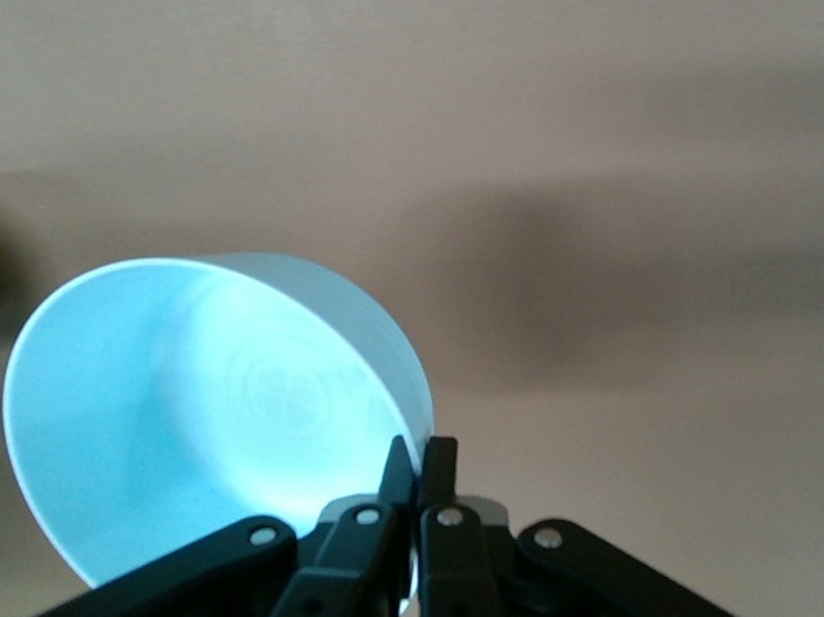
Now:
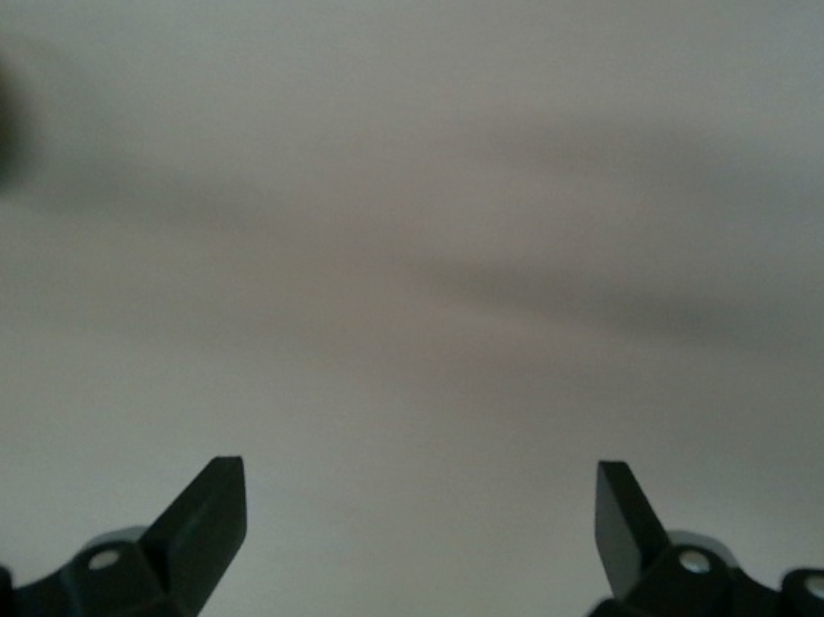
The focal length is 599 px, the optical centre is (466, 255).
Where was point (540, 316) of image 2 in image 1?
[639, 348]
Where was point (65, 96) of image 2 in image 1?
[55, 230]
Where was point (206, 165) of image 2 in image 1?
hidden
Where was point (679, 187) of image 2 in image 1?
[783, 130]
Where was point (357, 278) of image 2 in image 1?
hidden
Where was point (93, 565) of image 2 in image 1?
on the gripper
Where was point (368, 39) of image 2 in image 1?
[325, 68]
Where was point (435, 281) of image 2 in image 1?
[494, 334]
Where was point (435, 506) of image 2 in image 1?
hidden
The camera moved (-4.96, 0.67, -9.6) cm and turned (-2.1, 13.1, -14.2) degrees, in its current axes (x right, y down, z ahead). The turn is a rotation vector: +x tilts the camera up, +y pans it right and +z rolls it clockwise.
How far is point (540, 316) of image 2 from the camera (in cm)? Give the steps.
In image 1: (639, 348)
Lens distortion: small
Without the rotation = (639, 348) rotated by (2.1, -13.1, 14.2) degrees = (474, 344)
Parallax in x = 474 - 540 = -66 px
Pixels from centre = 474 - 466 = 8 px
Depth = (focal length × move right - pixels from centre × move ahead) / parallax = (599 × (-4.96) - 8 × (-9.6)) / (-66) = (-2971.04 - (-76.8)) / (-66) = -2894.24 / (-66) = 43.9 cm
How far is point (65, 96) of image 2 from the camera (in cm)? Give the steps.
In image 1: (55, 230)
Lens distortion: small
Without the rotation = (55, 230) rotated by (2.1, -13.1, 14.2) degrees = (-163, 58)
Parallax in x = -163 - 65 = -228 px
Pixels from centre = -163 - 466 = -629 px
Depth = (focal length × move right - pixels from centre × move ahead) / parallax = (599 × (-4.96) - (-629) × (-9.6)) / (-228) = (-2971.04 - 6038.4) / (-228) = -9009.44 / (-228) = 39.5 cm
